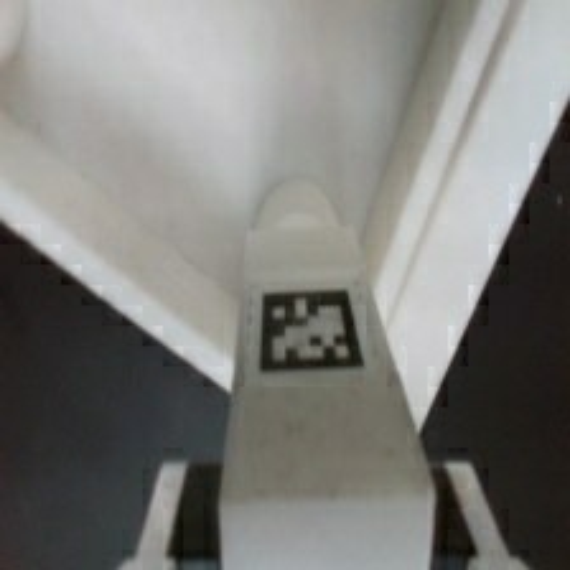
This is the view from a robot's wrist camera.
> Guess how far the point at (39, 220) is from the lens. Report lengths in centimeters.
It's about 11.5 cm away.
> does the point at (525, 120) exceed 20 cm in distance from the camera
No.
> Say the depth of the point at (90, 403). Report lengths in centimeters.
Maybe 16.1 cm.
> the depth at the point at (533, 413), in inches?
It's about 6.4 in away.
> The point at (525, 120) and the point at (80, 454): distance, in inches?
6.8 in
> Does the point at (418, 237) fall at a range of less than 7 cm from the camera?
No.
